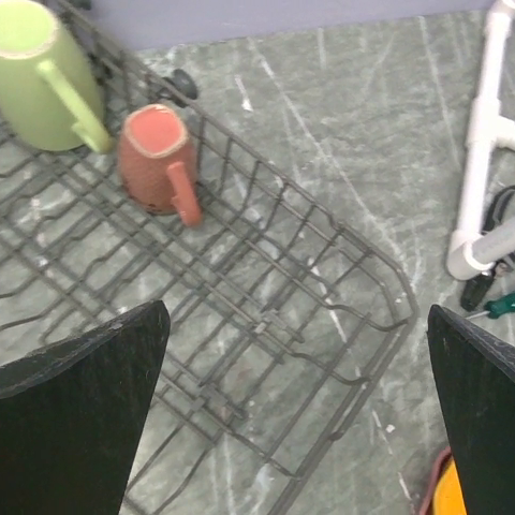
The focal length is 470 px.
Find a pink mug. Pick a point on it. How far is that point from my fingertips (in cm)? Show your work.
Where the fingertips would meet: pixel (296, 314), depth ≈ 14.9 cm
Pink mug: pixel (157, 152), depth ≈ 34.7 cm
Forward = object depth − fingertip depth = 34.7 − 14.9 = 19.8 cm
Right of the fingertips ≈ -11.3 cm
Down from the fingertips ≈ -9.8 cm
Total distance = √(forward² + right² + down²) = √(19.8² + (-11.3)² + (-9.8)²) = 24.8 cm
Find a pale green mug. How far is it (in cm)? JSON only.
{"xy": [33, 63], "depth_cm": 33.4}
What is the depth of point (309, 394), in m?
0.411
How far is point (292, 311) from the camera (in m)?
0.433
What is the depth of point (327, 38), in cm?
55.8
